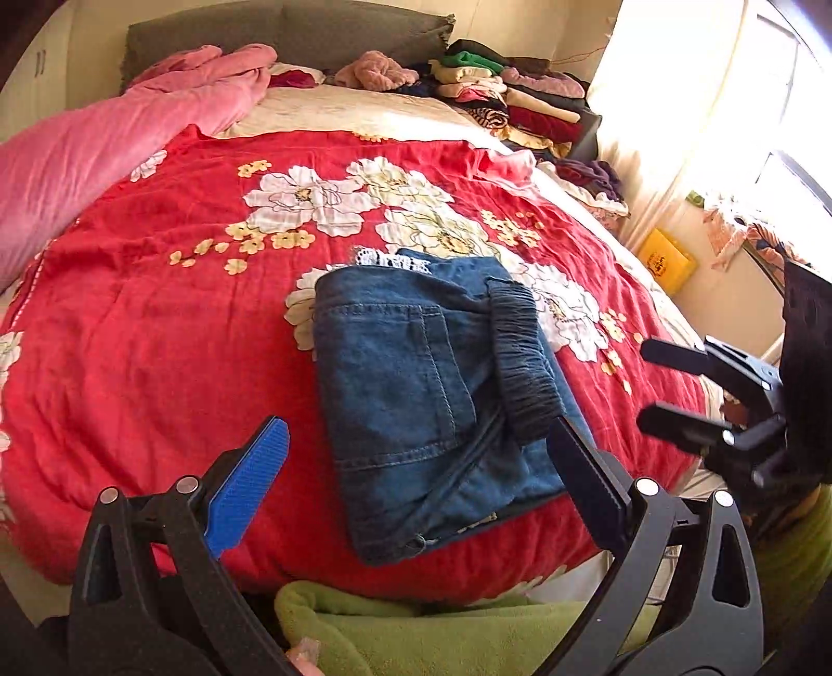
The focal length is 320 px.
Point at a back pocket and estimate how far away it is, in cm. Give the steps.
Position in the image: (397, 402)
Endpoints: (321, 393), (458, 370)
Apparent span = sqrt((458 - 321)^2 + (393 - 370)^2) = 139 px
True span: about 8.2 cm
Depth = focal length * true span / apparent span = 320 * 8.2 / 139 = 18.9 cm
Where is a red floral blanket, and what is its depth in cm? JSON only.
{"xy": [157, 332], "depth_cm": 19.4}
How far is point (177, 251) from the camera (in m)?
0.253
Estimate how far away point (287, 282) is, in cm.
26.0
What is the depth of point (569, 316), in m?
0.320
